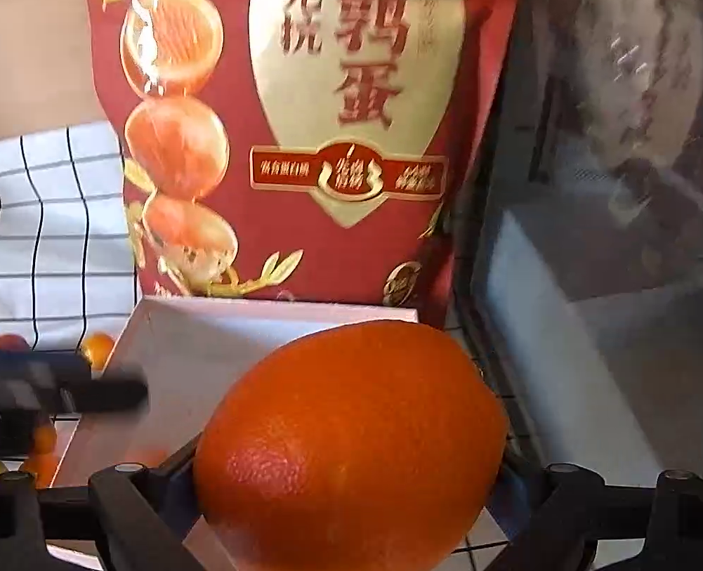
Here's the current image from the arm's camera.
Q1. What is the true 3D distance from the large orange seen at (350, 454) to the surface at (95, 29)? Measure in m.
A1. Roughly 0.335 meters in a straight line.

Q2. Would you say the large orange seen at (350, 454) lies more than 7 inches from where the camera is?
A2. No

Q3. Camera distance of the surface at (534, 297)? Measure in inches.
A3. It's roughly 12.5 inches from the lens.

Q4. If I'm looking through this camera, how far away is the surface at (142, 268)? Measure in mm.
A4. Somewhere near 412 millimeters.

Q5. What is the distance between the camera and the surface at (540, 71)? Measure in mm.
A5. Approximately 330 millimeters.

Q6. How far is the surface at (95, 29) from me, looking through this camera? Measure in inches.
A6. That's 11.5 inches.

